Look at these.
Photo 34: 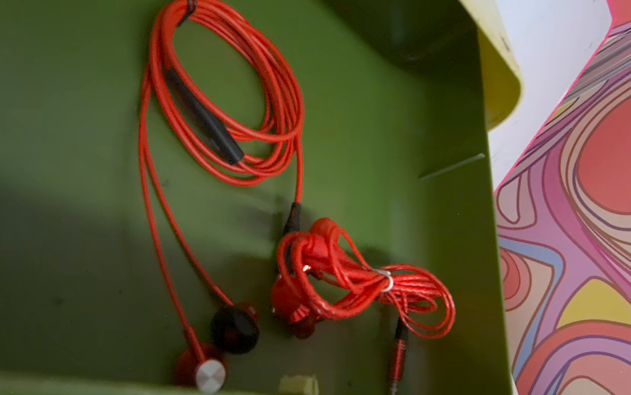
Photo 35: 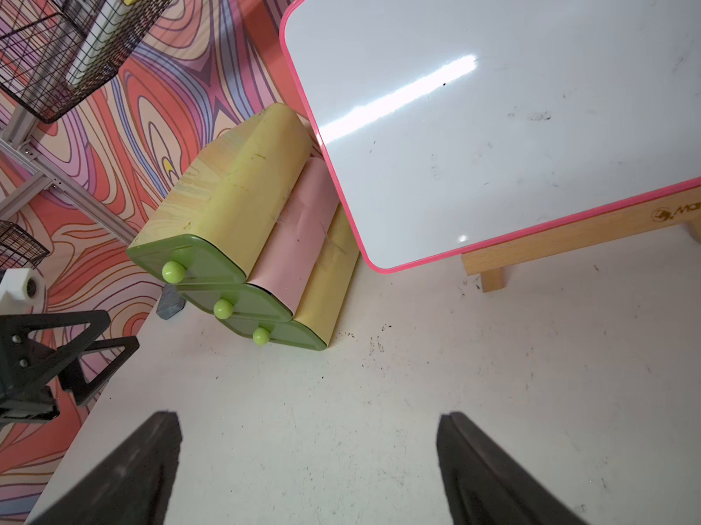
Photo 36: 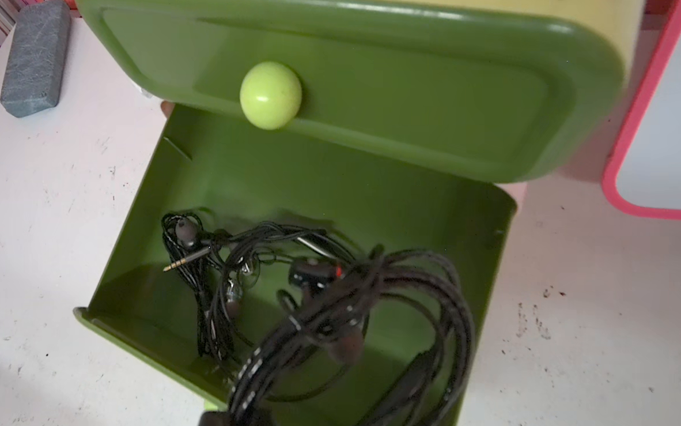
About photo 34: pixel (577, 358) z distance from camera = 58.9 centimeters
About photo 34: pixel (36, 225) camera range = 8.6 centimeters
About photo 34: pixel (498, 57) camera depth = 15.8 centimeters
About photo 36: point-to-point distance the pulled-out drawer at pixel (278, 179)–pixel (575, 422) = 22.8 centimeters
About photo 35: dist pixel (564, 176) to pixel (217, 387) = 50.2 centimeters
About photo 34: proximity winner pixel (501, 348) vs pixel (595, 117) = pixel (501, 348)
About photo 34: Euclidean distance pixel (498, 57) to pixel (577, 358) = 61.6 centimeters
